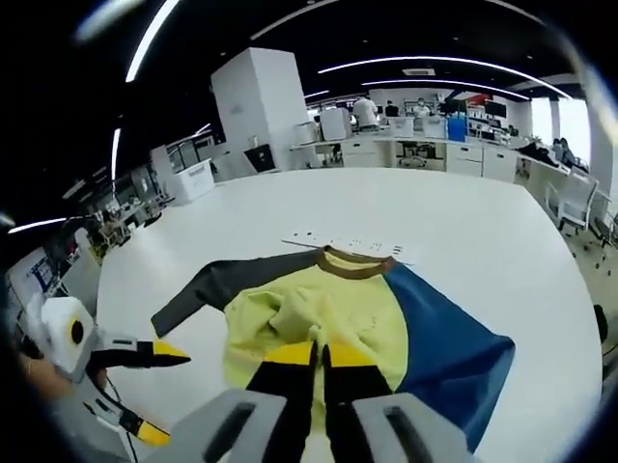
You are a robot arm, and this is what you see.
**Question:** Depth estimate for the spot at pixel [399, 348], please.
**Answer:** 8 in.

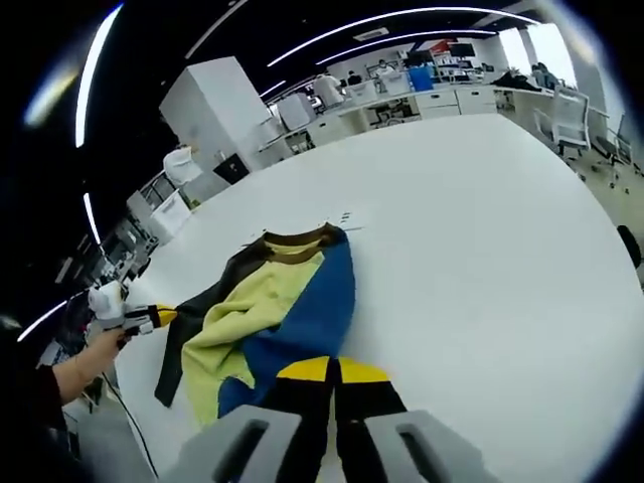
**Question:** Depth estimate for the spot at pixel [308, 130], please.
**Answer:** 75 in.

